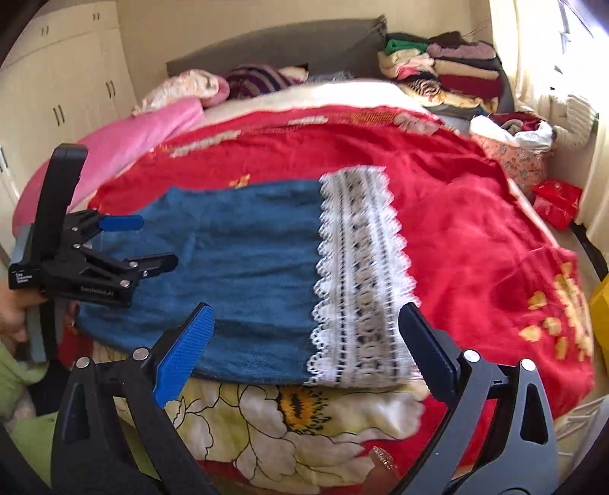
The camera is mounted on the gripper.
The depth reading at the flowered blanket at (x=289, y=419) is 10.9 centimeters.
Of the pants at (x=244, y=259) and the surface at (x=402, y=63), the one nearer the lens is the pants at (x=244, y=259).
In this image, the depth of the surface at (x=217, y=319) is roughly 15.3 centimeters.
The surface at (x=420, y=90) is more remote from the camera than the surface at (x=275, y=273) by 94.8 centimeters.
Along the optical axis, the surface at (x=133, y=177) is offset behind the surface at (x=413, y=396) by 32.6 centimeters.
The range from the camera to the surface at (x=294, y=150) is 38.5 centimeters.
